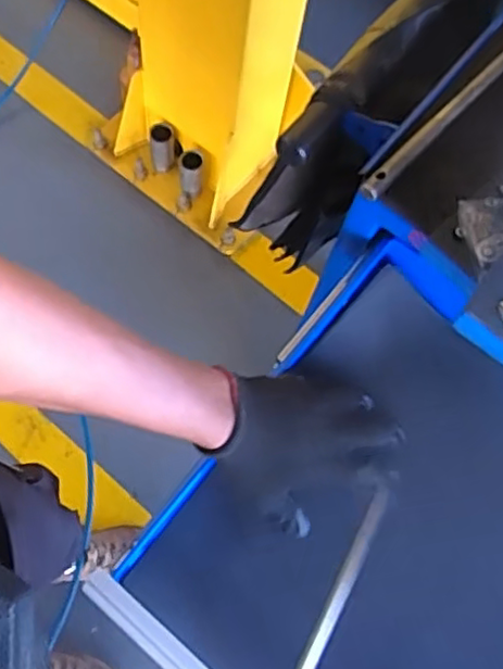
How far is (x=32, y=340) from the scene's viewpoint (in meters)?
0.38

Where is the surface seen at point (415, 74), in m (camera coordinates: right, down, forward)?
(0.165, -0.266, 0.712)

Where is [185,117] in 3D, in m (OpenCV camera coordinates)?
(-0.156, -0.507, 1.583)

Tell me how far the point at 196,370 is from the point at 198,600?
23.4 cm

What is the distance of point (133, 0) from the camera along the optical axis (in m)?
1.72

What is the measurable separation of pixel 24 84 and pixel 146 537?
153.7 centimetres

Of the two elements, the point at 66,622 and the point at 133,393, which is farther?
the point at 66,622

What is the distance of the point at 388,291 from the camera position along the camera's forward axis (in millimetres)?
669

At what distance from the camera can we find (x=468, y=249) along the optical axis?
546mm

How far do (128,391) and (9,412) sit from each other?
106.6 centimetres

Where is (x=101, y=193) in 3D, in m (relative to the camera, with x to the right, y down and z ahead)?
(-0.388, -0.364, 1.739)

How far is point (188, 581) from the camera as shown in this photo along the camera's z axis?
60.9 cm

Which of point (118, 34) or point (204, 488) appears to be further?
point (118, 34)

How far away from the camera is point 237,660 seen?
59.1 centimetres

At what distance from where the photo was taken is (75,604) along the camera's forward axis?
131.0 centimetres

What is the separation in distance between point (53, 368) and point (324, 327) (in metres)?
0.31

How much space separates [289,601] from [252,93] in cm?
120.6

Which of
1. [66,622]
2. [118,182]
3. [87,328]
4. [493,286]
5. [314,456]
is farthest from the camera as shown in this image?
[118,182]

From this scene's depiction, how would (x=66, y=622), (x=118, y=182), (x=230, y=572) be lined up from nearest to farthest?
(x=230, y=572)
(x=66, y=622)
(x=118, y=182)

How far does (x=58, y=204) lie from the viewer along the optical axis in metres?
1.77

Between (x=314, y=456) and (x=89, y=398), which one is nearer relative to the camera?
(x=89, y=398)

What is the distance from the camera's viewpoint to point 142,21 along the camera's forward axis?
1699 mm

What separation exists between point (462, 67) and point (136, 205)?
3.820ft
